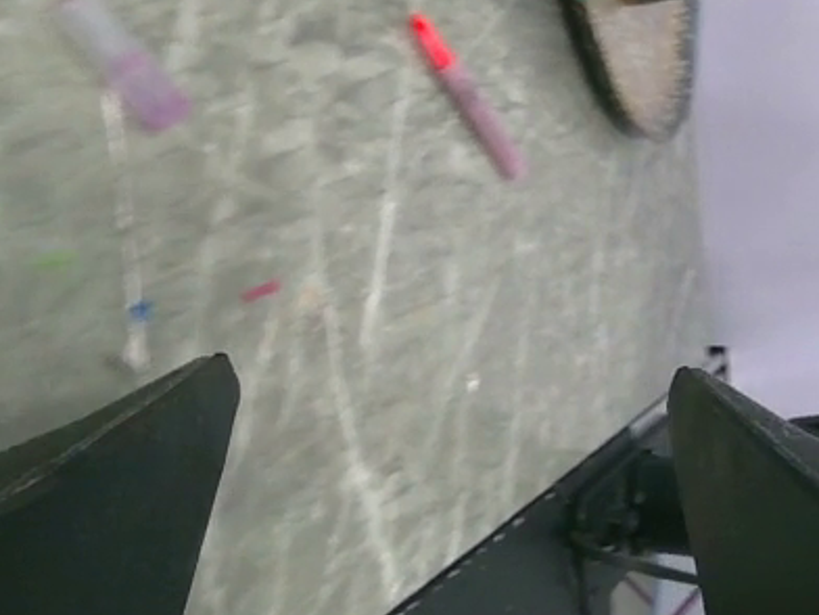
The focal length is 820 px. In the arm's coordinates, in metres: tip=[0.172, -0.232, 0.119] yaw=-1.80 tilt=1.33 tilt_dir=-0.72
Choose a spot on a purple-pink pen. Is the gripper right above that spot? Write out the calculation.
Purple-pink pen: at (134, 74)
Spot straight below the gripper: (66, 381)
Gap right in the image ≈ 0.011 m
Gap up in the image ≈ 0.083 m
Image right, in the arm's axes = (cos(yaw), sin(yaw)) = (cos(-1.80), sin(-1.80)) = (-0.227, -0.974)
Image up, in the arm's axes = (-sin(yaw), cos(yaw)) = (0.974, -0.227)
Move = gap right × image right + gap up × image up = 0.011 × (-0.227, -0.974) + 0.083 × (0.974, -0.227) = (0.078, -0.030) m
Target = tip + move = (0.172, -0.232) + (0.078, -0.030) = (0.250, -0.262) m
Length of the move = √(0.078² + (-0.030)²) = 0.084 m
Lined up (within 0.02 m)? 0.084 ≥ 0.02, so no
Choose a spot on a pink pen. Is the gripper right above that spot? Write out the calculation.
Pink pen: at (481, 120)
Spot straight below the gripper: (66, 381)
Gap right in the image ≈ 0.186 m
Gap up in the image ≈ 0.122 m
Image right, in the arm's axes = (cos(yaw), sin(yaw)) = (cos(-1.80), sin(-1.80)) = (-0.227, -0.974)
Image up, in the arm's axes = (-sin(yaw), cos(yaw)) = (0.974, -0.227)
Move = gap right × image right + gap up × image up = 0.186 × (-0.227, -0.974) + 0.122 × (0.974, -0.227) = (0.077, -0.209) m
Target = tip + move = (0.172, -0.232) + (0.077, -0.209) = (0.249, -0.441) m
Length of the move = √(0.077² + (-0.209)²) = 0.223 m
Lined up (within 0.02 m)? 0.223 ≥ 0.02, so no
